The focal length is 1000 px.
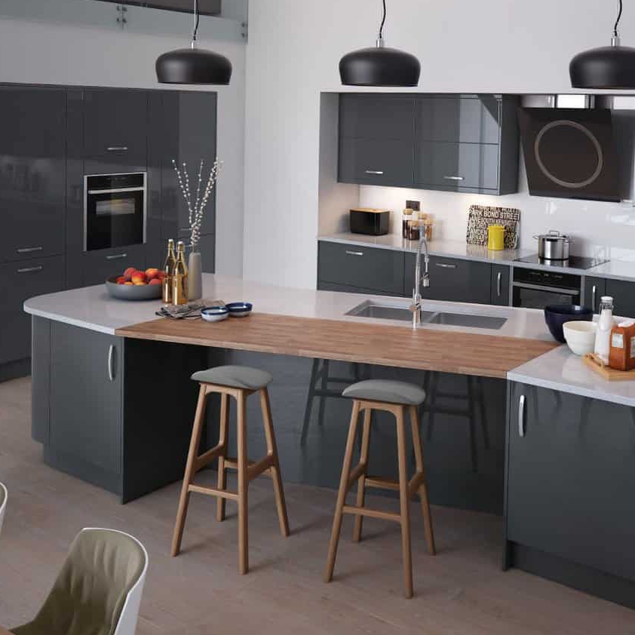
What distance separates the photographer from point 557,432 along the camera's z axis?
4.00 meters

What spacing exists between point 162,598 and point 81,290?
7.30 feet

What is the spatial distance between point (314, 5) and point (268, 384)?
4175mm

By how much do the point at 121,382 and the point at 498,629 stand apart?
213 centimetres

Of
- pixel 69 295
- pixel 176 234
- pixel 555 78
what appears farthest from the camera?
pixel 176 234

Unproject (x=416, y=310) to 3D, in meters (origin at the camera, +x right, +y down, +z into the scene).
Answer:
(0.49, -0.04, 4.96)

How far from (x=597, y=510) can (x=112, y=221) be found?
4.75 meters

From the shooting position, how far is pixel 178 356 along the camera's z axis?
5.18m

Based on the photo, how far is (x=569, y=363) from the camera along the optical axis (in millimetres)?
4248

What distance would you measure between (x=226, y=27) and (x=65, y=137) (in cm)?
190

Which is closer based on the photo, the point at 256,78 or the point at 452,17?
the point at 452,17

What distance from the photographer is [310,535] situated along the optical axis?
4645 millimetres

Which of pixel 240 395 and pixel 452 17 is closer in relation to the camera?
pixel 240 395

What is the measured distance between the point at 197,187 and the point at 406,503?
4.74m

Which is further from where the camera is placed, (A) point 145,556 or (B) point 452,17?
(B) point 452,17

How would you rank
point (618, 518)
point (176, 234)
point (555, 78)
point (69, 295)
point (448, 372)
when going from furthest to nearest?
point (176, 234) → point (555, 78) → point (69, 295) → point (448, 372) → point (618, 518)

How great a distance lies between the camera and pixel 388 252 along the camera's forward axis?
7773mm

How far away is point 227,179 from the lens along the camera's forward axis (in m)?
8.53

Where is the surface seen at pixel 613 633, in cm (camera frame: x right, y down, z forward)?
(113, 120, 380)

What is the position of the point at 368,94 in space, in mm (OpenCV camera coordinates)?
(401, -1755, 7882)

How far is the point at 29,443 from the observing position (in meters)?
5.82

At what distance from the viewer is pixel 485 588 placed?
4.15 m

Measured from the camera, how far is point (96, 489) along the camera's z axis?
16.8 feet
